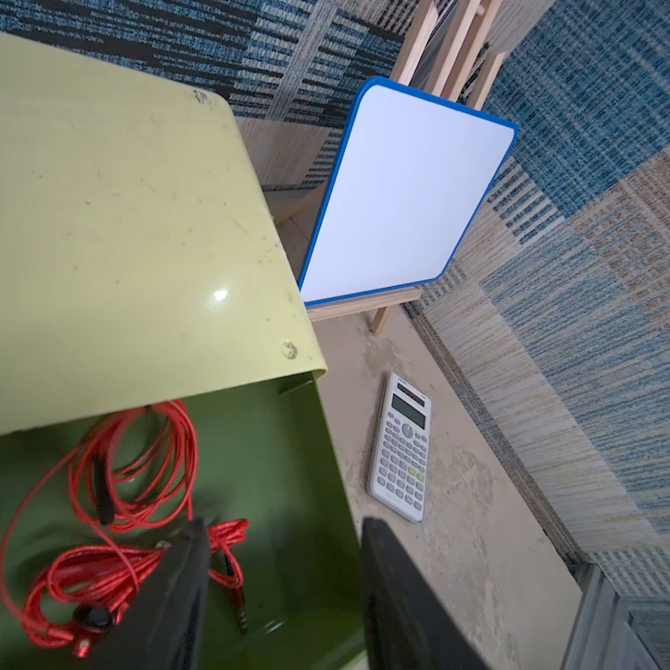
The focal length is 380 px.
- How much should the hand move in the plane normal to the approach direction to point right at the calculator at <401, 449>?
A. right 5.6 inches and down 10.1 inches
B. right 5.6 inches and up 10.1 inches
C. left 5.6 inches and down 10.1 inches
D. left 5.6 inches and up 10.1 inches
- A
